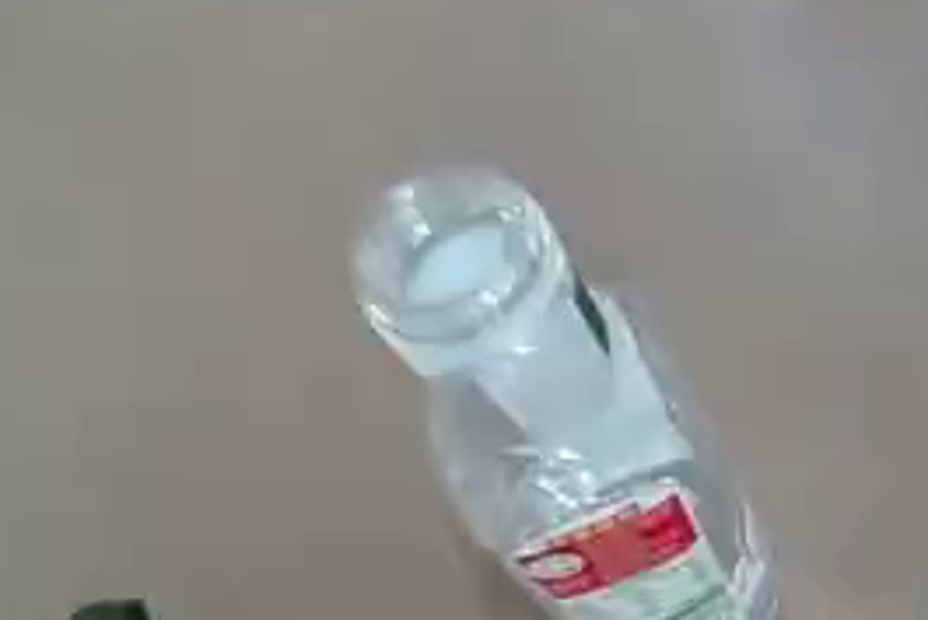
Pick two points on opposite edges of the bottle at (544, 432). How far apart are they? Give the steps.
Real size: about 5.6 cm
Edges: (448, 493), (659, 361)
Apparent size = sqrt((659 - 448)^2 + (493 - 361)^2) = 249 px
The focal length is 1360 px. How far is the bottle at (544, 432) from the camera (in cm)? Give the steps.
Distance from the camera = focal length * real size / apparent size = 1360 * 5.6 / 249 = 30.6 cm
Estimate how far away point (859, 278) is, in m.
0.469
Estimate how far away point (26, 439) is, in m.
0.514
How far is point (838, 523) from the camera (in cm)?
41.8
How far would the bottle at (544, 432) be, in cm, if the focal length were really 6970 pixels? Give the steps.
Distance from the camera = focal length * real size / apparent size = 6970 * 5.6 / 249 = 156.8 cm
